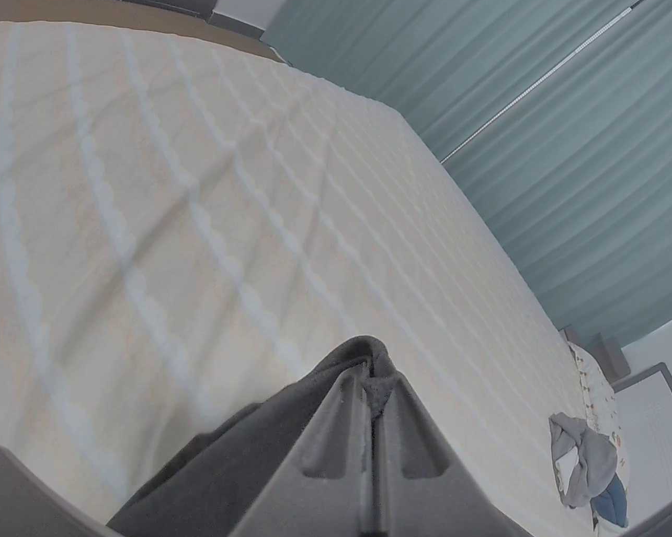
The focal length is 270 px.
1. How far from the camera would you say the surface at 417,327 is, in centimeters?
36.1 centimeters
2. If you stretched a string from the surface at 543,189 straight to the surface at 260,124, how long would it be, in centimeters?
149.3 centimeters
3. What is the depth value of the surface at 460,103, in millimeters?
1239 millimeters
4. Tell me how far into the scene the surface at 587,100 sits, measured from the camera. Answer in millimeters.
851 millimeters
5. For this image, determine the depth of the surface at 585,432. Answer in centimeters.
44.1 centimeters
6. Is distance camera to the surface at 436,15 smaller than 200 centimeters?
yes
